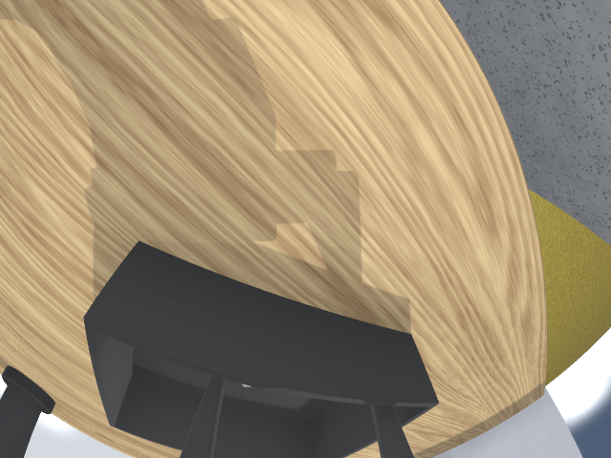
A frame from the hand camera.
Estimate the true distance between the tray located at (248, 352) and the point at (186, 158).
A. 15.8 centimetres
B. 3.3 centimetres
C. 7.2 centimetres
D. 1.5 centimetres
C. 7.2 centimetres
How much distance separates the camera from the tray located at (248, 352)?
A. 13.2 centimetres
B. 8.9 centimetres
B. 8.9 centimetres
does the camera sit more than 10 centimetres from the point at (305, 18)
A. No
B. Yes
A. No
